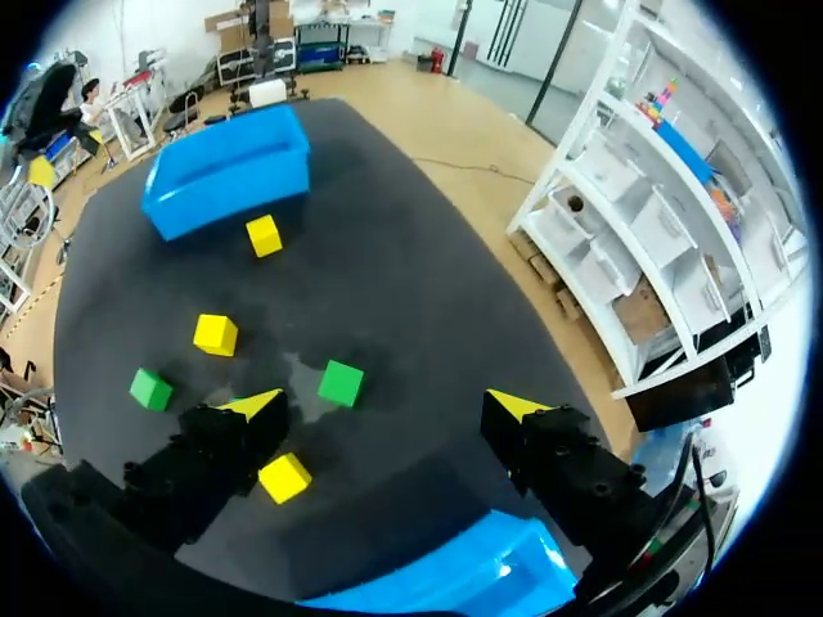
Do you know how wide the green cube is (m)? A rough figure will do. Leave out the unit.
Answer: 0.03
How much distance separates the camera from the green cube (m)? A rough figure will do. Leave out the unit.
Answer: 0.20
